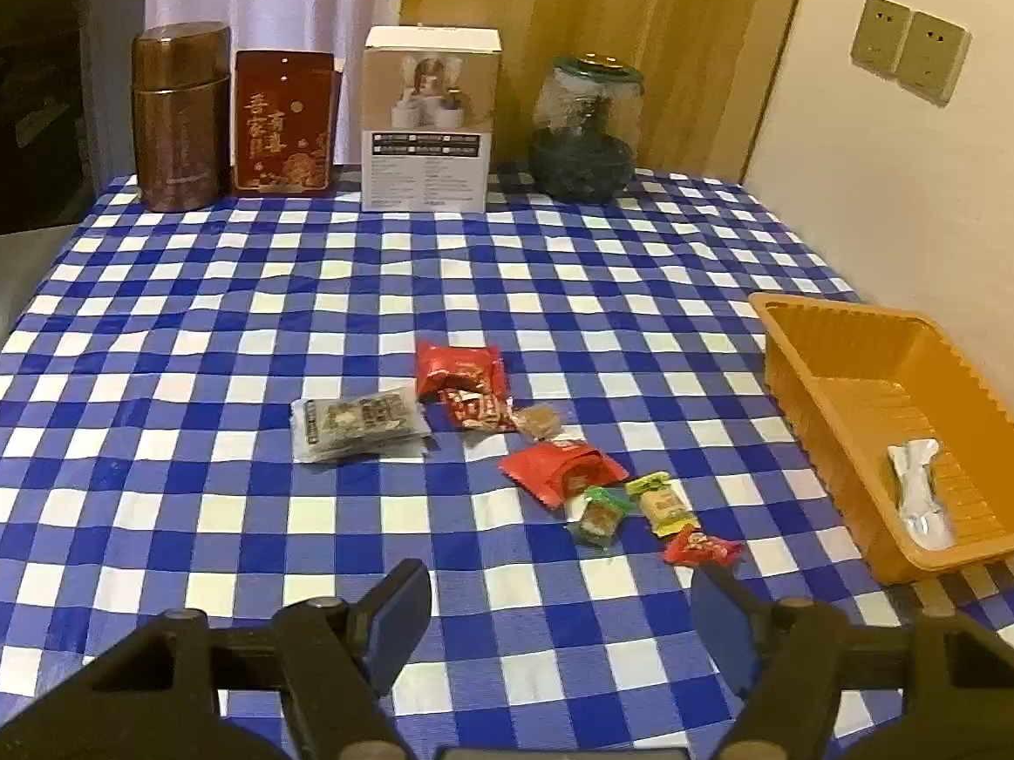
Operator: After flipping this image so left swaps with right, is the brown canister on the left or right?
Robot: Right
Operator: If the box drawn around the brown canister is expanded until it covers the grey packet @ column 359, row 428 too, which vertical edge of the box stays where it was, the right or left one?
Robot: Left
